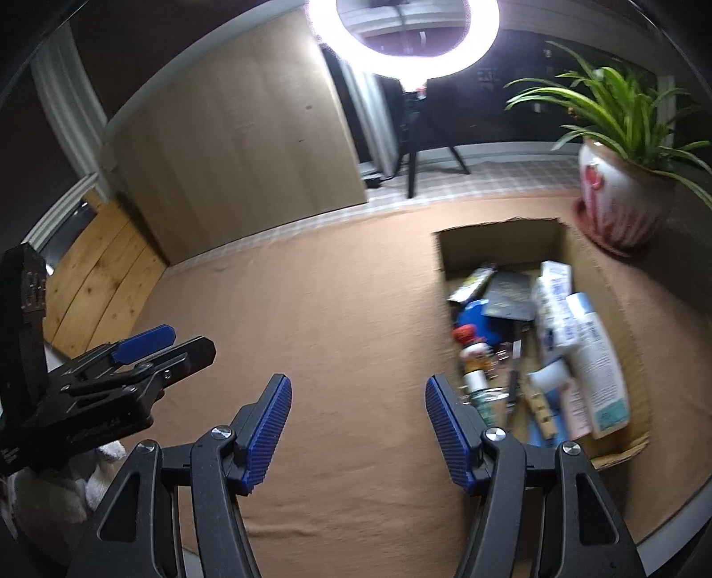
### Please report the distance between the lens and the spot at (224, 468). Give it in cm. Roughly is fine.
6 cm, roughly.

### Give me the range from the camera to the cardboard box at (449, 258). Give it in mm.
Its depth is about 309 mm.

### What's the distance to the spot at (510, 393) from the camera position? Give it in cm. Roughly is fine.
About 21 cm from the camera.

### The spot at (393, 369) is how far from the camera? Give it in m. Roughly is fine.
Roughly 0.28 m from the viewpoint.

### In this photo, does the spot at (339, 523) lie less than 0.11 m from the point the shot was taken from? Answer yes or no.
no

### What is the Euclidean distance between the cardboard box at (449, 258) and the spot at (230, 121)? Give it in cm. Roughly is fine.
46 cm

